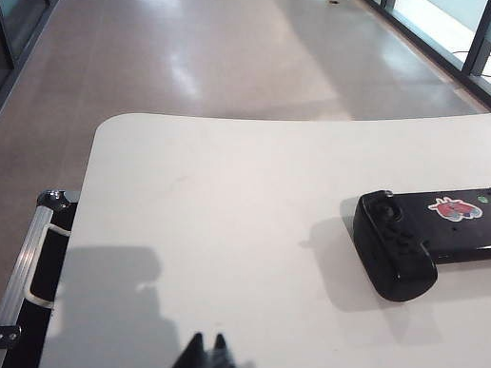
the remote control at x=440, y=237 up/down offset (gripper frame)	160 mm down
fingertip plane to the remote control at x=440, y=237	256 mm
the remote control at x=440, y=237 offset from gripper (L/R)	181 mm right
